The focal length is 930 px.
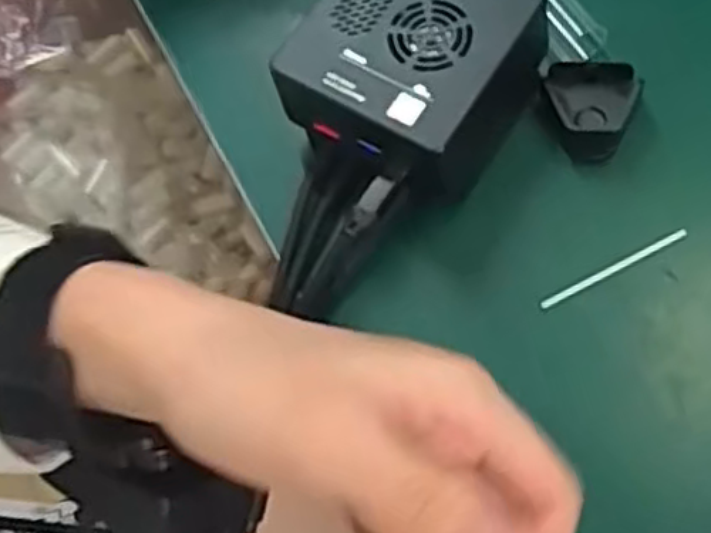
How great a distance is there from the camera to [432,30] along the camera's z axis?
0.33m

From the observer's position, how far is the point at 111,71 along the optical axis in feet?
3.52

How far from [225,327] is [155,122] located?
87.2 centimetres

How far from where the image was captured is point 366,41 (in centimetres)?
32.7

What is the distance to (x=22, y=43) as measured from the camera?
0.77 m

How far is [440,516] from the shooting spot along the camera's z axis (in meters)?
0.19

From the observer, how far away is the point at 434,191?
1.132 feet

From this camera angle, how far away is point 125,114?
3.530ft

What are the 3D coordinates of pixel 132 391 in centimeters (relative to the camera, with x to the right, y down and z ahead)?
(-5.4, 3.1, 24.8)

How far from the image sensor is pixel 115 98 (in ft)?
3.52

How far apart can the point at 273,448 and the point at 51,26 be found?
0.64 metres

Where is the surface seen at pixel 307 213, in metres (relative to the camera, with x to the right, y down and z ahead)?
(-0.015, -0.021, 0.357)

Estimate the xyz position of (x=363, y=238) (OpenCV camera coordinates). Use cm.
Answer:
(0.5, -1.1, 34.7)

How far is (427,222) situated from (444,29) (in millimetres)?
71

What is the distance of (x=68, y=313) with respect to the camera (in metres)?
0.25
